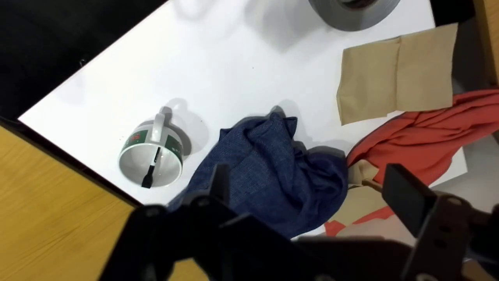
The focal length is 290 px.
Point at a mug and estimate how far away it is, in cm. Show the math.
Pixel: (134, 162)
Endpoints: (119, 162), (181, 140)
Size in the image = √((181 − 119)² + (162 − 140)²) = 66 px
Physical size ≈ 12.7 cm
Distance = focal length × physical size / size in the image = 290 × 12.7 / 66 = 55.8 cm
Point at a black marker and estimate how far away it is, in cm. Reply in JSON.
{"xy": [148, 177], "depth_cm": 60.5}
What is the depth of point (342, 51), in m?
0.546
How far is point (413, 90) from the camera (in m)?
0.613
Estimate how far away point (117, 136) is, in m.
0.607
